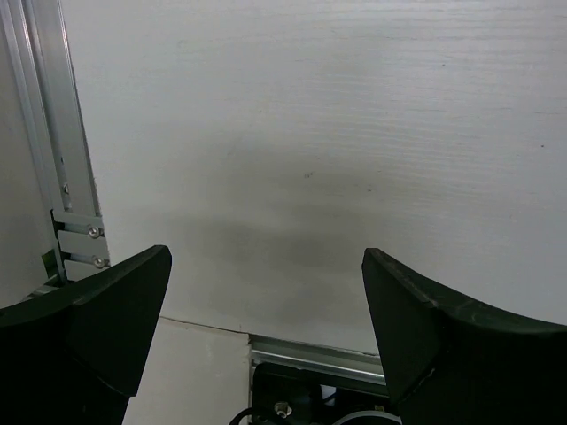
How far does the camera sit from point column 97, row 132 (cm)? 23.4
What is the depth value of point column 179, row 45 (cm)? 20.0
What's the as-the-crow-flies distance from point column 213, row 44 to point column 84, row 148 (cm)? 13.0
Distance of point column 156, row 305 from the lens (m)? 0.137
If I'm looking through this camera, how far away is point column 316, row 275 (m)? 0.239
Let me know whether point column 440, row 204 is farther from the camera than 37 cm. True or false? False
